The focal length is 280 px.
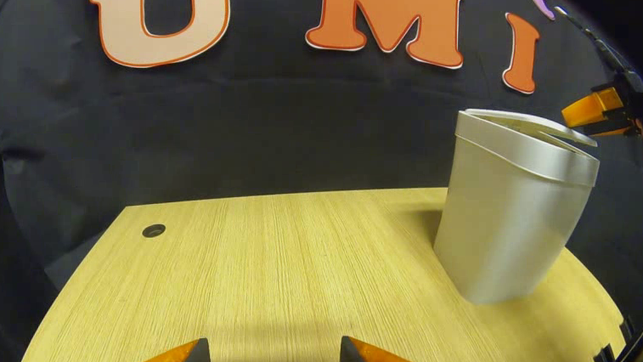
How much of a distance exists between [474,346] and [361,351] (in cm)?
26.3

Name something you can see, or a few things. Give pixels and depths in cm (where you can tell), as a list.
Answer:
- black cloth wall [258, 128]: 48.0 cm
- pale yellow wood-grain tabletop [275, 273]

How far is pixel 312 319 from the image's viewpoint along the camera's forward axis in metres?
0.281

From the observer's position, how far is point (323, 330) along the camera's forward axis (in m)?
0.265

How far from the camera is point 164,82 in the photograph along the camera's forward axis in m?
0.395

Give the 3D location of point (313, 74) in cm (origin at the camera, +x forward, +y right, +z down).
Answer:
(45.4, -0.6, -21.7)

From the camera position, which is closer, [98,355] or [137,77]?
[98,355]

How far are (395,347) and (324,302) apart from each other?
0.371ft

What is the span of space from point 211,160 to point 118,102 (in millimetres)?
230

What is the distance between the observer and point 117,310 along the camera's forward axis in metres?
0.252

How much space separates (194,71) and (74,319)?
19.44 inches

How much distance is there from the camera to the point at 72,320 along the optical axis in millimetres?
212

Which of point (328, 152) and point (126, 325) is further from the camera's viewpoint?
point (328, 152)

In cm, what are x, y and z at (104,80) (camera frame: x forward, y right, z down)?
(35.6, -38.0, -24.3)

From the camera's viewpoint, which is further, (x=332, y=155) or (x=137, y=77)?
(x=332, y=155)

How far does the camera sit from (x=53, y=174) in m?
0.367

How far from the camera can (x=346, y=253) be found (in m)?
0.408

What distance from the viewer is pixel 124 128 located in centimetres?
40.8
